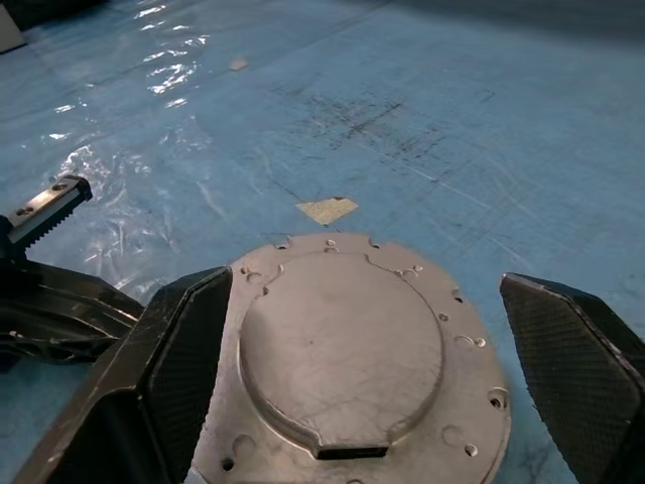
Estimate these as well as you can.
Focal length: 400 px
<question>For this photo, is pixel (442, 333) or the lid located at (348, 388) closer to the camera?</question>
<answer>Between the lid located at (348, 388) and pixel (442, 333), the nearer to the camera turns out to be the lid located at (348, 388).</answer>
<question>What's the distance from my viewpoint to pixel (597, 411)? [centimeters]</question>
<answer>The estimated depth of pixel (597, 411) from the camera is 6.6 cm.</answer>
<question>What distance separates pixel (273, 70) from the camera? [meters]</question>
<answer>Along the camera's viewing axis, pixel (273, 70) is 0.375 m out.</answer>
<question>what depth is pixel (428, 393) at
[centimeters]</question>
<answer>From where the picture was taken, pixel (428, 393) is about 8.9 cm away.</answer>
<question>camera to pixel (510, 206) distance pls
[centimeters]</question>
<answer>In this image, the depth of pixel (510, 206) is roughly 20.4 cm.</answer>
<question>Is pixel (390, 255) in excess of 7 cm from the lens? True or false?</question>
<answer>true</answer>
